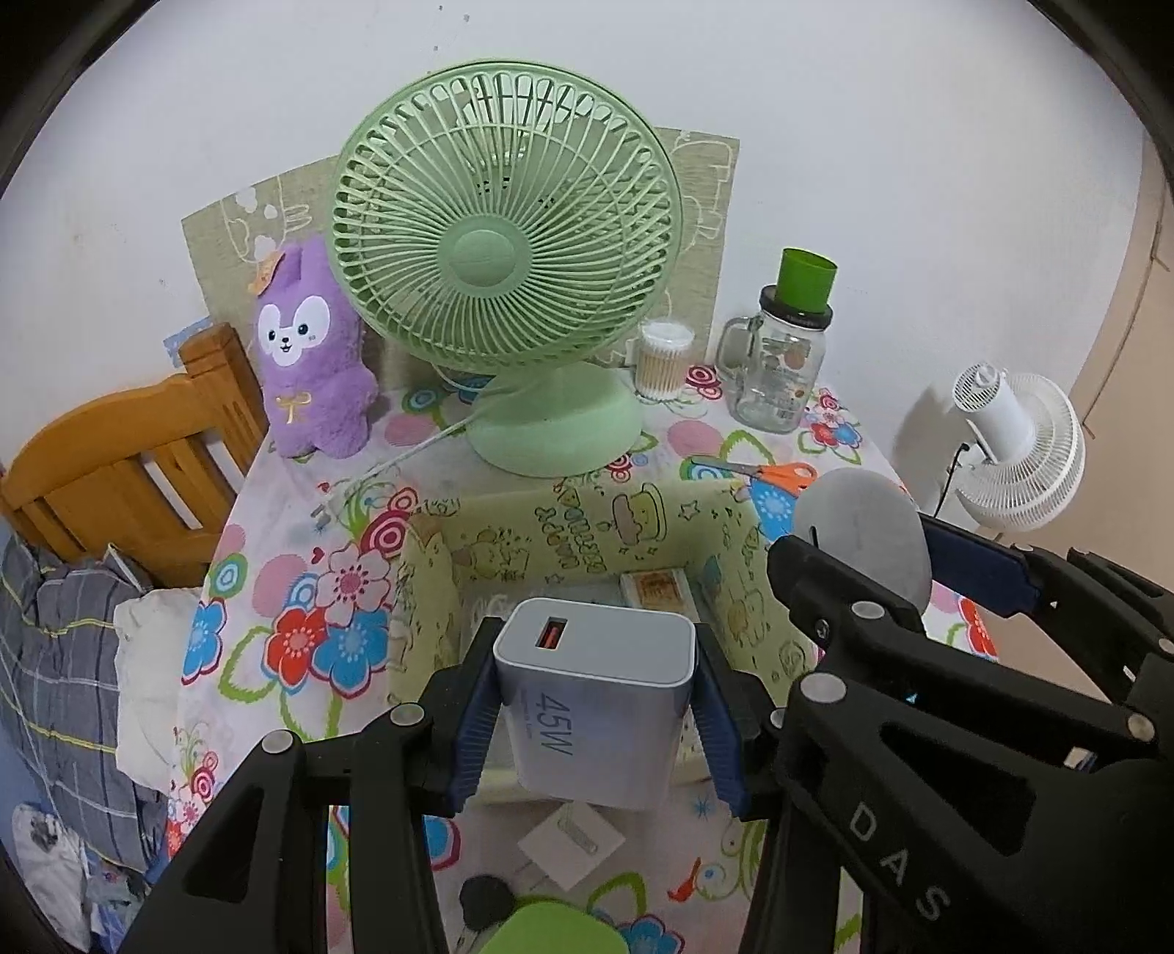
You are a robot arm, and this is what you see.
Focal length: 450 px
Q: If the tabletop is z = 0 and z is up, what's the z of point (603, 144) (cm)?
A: 27.7 centimetres
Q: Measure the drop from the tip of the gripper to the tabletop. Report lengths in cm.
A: 16.6 centimetres
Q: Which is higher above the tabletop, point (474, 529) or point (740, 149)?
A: Point (740, 149)
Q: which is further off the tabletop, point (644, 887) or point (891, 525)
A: Point (891, 525)
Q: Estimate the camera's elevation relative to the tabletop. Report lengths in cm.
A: 28.8 centimetres
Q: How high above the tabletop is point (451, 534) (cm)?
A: 7.7 centimetres
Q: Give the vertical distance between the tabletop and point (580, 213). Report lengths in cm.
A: 23.8 centimetres
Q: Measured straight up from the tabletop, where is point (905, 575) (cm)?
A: 19.8 centimetres
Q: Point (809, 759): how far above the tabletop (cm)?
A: 22.4 centimetres
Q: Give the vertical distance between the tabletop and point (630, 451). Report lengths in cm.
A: 0.0 centimetres
